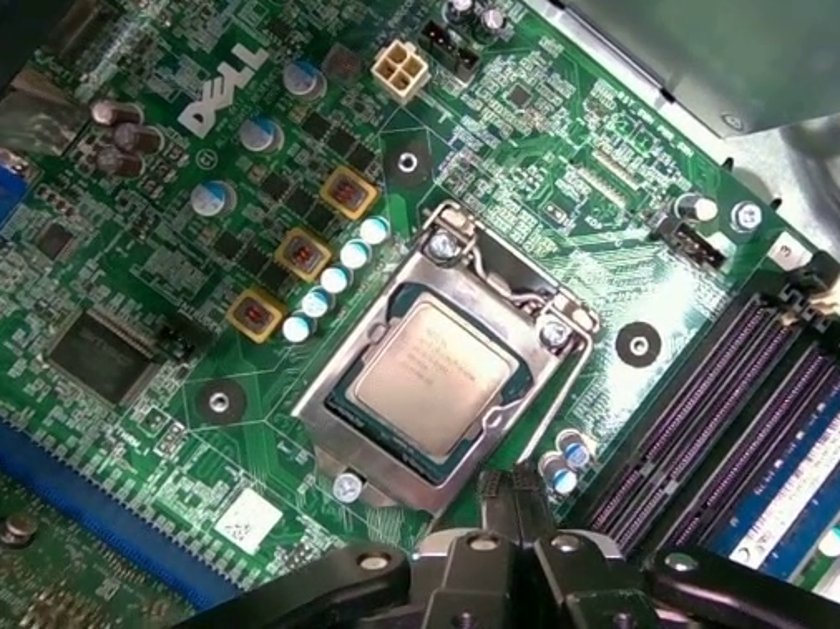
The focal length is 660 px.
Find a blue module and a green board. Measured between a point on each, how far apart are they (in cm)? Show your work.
Blue module: pixel (781, 520), depth ≈ 15.4 cm
Green board: pixel (563, 165), depth ≈ 16.7 cm
Difference in the image plane ≈ 9.9 cm
Depth difference = 16.7 − 15.4 = 1.3 cm
Total distance = √(difference in the image plane² + depth difference²) = √(9.9² + 1.3²) = 10.0 cm
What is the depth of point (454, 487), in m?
0.164
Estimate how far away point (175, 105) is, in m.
0.159
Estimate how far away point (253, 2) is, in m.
0.160
